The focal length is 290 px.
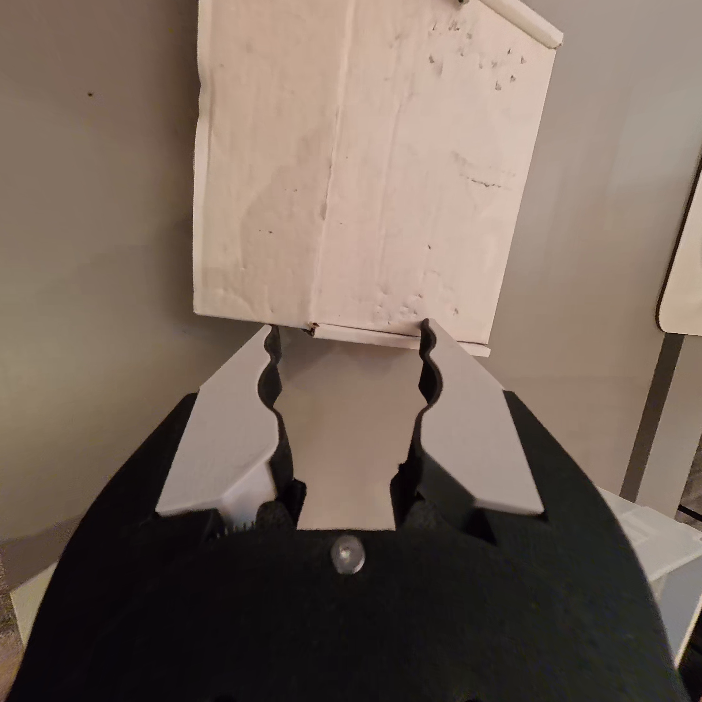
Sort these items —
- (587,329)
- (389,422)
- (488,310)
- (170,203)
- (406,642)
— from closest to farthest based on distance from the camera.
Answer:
(406,642) < (170,203) < (488,310) < (389,422) < (587,329)

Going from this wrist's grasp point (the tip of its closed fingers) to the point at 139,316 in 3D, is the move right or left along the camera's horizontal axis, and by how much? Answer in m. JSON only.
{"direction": "left", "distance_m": 0.105}

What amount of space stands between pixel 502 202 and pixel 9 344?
0.787 ft

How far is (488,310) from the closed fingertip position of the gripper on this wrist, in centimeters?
7.7

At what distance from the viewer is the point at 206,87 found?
0.347 feet

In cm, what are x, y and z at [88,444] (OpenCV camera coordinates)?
(-13.3, 4.7, 14.9)

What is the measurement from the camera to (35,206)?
12.4 cm

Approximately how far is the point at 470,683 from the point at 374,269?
125 mm

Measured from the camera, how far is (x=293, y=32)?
106 millimetres

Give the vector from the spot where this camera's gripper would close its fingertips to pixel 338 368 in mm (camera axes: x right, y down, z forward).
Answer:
(-9, 26, 41)

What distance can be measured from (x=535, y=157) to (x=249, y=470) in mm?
276

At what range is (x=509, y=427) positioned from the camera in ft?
0.26

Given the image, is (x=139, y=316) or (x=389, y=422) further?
(x=389, y=422)

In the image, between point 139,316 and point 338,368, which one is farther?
point 338,368

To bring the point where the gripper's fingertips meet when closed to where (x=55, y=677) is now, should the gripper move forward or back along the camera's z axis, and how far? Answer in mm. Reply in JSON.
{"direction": "back", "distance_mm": 112}

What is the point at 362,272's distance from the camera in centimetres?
13.2

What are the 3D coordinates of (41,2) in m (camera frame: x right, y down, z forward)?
(-0.118, -0.133, 0.112)

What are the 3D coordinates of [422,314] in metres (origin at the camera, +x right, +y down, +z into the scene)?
(0.036, -0.019, 0.149)

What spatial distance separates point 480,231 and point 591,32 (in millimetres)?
207

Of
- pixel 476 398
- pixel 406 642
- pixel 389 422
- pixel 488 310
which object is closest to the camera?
pixel 406 642

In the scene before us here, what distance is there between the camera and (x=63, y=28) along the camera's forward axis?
4.56 inches

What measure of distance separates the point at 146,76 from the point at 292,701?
0.20 meters

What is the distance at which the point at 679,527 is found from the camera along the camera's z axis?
0.27 metres

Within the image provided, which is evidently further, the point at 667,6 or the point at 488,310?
the point at 667,6

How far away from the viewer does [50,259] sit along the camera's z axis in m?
0.13

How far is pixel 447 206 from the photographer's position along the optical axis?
140 millimetres

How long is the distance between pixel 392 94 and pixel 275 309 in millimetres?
100
